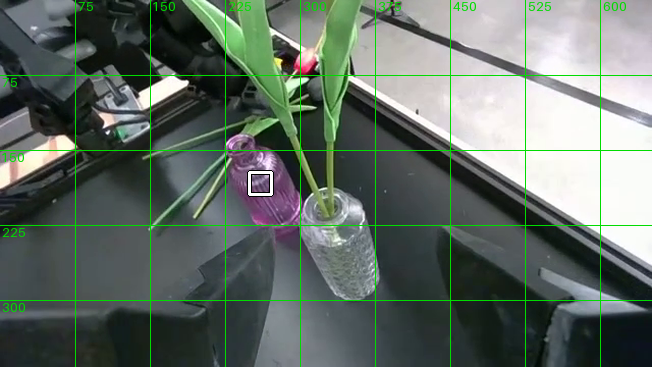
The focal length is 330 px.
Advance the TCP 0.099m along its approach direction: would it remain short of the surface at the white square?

yes

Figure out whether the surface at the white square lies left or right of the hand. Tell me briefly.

Relative to the gripper, the surface at the white square is on the left.

